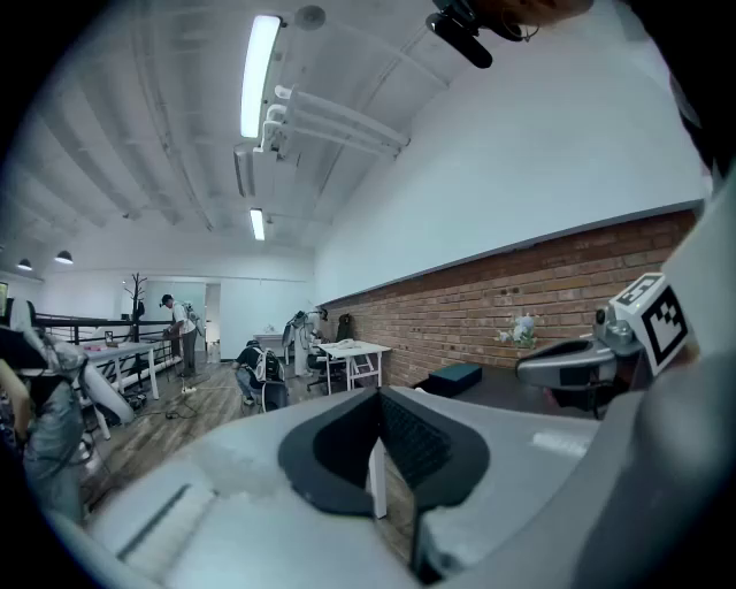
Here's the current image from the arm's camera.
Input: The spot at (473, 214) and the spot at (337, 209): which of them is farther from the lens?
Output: spot at (337, 209)
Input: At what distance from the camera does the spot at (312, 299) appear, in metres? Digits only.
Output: 4.25
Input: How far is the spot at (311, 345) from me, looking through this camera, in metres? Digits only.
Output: 2.90
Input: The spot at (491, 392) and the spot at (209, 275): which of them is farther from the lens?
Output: spot at (209, 275)
